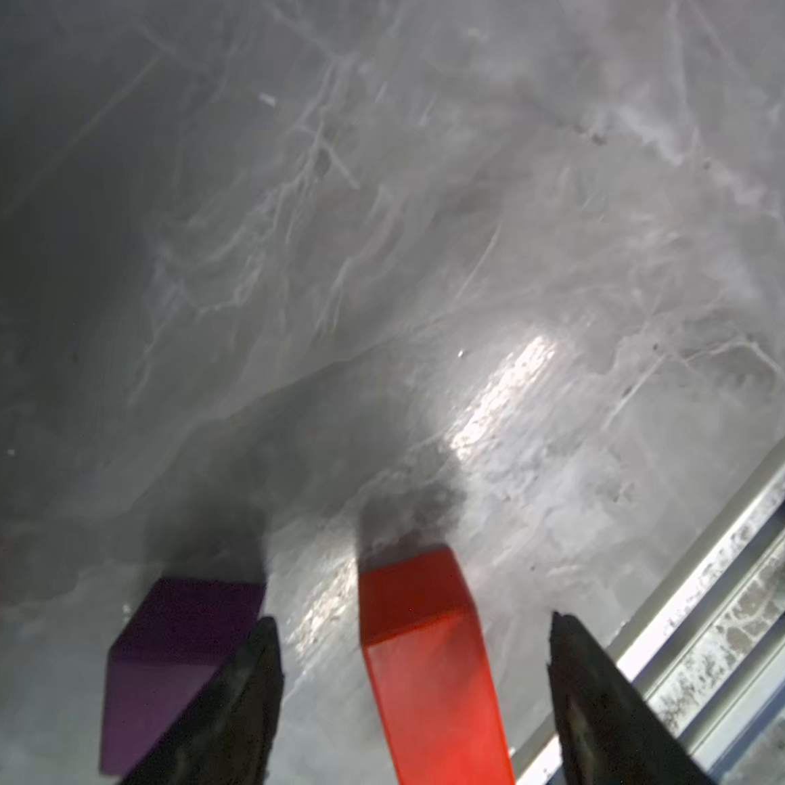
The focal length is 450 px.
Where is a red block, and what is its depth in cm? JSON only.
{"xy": [421, 634], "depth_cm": 10.8}
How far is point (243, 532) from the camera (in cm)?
12.9
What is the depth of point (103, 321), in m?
0.115
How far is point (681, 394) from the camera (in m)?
0.145
